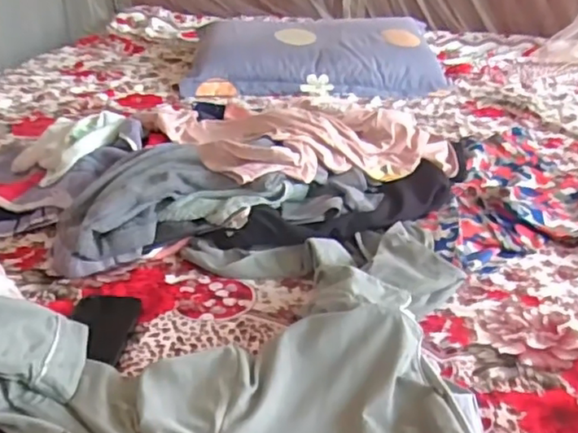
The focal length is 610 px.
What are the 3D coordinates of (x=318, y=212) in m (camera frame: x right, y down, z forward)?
(0.043, -0.006, 0.872)

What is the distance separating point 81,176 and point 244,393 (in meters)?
0.497

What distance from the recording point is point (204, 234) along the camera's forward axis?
854 mm

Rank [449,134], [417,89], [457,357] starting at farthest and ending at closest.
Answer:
[417,89] > [449,134] > [457,357]

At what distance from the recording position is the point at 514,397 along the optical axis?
0.630m

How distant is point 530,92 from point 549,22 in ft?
1.262

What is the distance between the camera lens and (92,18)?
2.029 m

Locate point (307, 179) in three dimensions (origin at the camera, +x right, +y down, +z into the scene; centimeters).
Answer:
(2.7, -5.5, 89.6)

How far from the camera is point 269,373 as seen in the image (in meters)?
0.591

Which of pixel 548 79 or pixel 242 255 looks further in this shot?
pixel 548 79

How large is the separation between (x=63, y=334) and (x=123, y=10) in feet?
5.418

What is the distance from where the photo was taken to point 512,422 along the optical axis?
0.599 metres

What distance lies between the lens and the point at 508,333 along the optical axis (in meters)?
0.721

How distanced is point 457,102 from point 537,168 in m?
0.398

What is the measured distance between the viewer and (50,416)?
1.815ft

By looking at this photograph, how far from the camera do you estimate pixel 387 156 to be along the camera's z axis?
1.011 meters

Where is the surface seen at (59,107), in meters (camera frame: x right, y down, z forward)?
(-0.519, -0.247, 1.367)

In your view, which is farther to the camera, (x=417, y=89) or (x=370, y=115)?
(x=417, y=89)

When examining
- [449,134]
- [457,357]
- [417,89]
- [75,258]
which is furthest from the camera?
[417,89]

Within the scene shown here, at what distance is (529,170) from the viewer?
112.4 cm

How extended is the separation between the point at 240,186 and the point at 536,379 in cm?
44.6

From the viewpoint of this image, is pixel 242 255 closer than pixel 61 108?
Yes

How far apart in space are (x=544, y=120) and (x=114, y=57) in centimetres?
113.6
